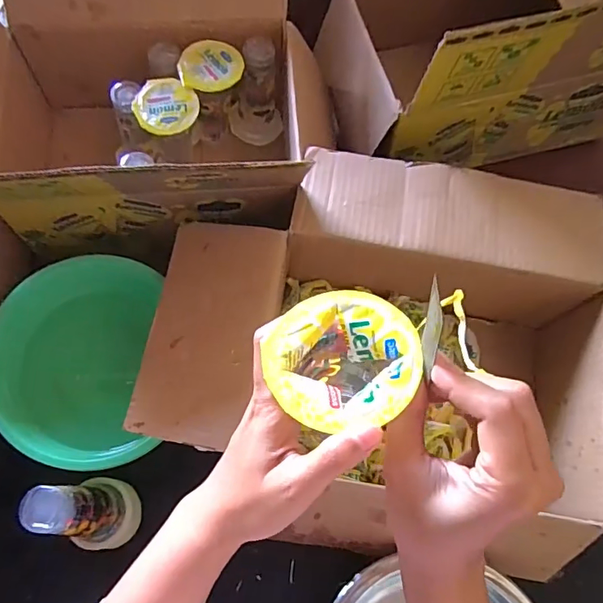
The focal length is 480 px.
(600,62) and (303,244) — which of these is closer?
(303,244)

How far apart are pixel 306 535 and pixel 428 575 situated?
26.5cm

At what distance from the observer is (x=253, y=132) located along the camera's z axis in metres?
0.712

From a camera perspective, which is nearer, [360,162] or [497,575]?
[497,575]

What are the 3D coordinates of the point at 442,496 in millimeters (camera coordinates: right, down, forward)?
(63, 89, 212)

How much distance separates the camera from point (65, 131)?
70.5cm

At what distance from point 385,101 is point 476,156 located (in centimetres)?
16.1

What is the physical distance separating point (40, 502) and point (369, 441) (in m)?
0.317

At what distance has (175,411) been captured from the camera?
0.454m

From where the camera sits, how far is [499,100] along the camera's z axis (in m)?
0.607

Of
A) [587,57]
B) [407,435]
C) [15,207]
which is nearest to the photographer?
[407,435]

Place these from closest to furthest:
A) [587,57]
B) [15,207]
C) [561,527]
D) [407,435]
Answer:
[407,435] < [561,527] < [15,207] < [587,57]

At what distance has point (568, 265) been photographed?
51.1 cm

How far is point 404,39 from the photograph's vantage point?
73.2 centimetres

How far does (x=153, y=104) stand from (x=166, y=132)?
0.039 m

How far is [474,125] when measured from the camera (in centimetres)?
64.0

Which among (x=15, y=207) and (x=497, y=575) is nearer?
(x=497, y=575)

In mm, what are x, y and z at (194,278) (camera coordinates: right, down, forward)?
(-111, -20, 493)

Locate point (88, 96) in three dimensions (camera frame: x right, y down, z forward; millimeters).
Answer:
(-296, -275, 689)

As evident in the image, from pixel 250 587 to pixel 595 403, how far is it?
39.9cm

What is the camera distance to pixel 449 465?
0.716 feet

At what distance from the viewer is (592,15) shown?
1.667 feet

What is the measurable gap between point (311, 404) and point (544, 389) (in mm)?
468
